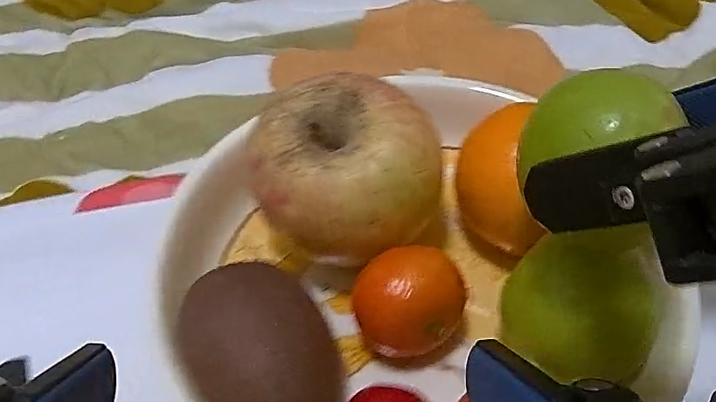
If the orange at <409, 294> and the green apple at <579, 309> swapped places, on which side of the orange at <409, 294> would the green apple then be in the image, right or left?
Left.
After a horizontal mirror of the image, is the green apple found to the right or left of the orange at <409, 294>?
Left.
